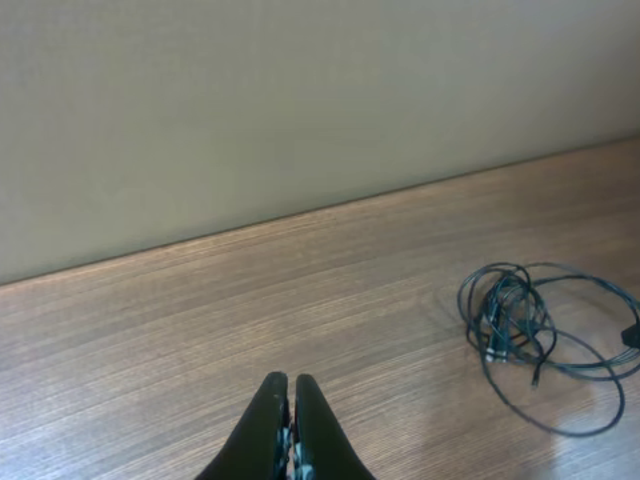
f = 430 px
- Tell me the distance between the camera and the plain beige wall at 270,120.
- roughly 47.4 centimetres
- Please tell me whether the spot at 194,326 or the spot at 558,291 is farther from the camera.
- the spot at 558,291
- Is the spot at 260,156 set back farther from the camera than the spot at 620,55?
- no
- What distance separates the spot at 62,280 from the plain beige wall at 270,120?
- roughly 32.2 centimetres
- Is the spot at 358,128 out past 24 centimetres from the camera?
- yes
- Distance of the spot at 446,306 from the lens?
- roughly 56.4 centimetres
- is the camera less than 80 centimetres away from the spot at 62,280
- yes
